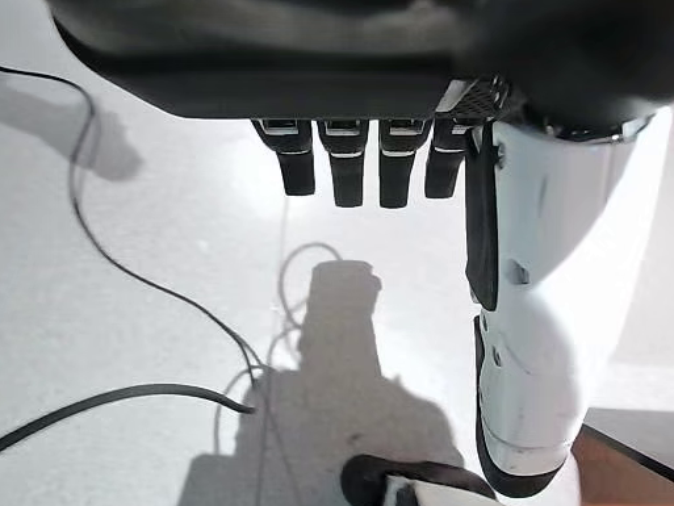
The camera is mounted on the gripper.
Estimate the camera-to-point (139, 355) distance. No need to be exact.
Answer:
560mm
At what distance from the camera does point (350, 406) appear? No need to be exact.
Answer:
535mm
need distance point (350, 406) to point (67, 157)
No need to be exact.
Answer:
531mm
